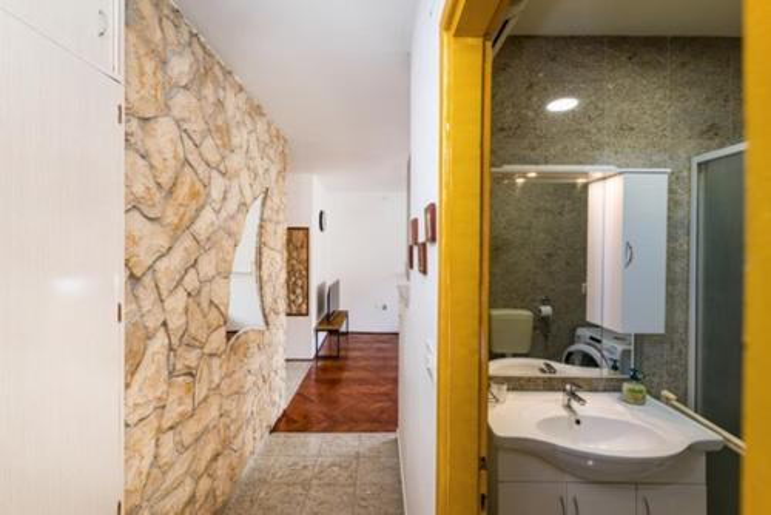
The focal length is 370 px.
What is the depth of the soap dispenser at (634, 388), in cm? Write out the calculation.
Edges: (634, 368), (634, 405)
Actual span ≈ 16.0 cm
Span in pixels = 405 - 368 = 37 px
Distance from the camera = focal length · actual span / span in pixels = 370 · 16.0 / 37 = 160.0 cm
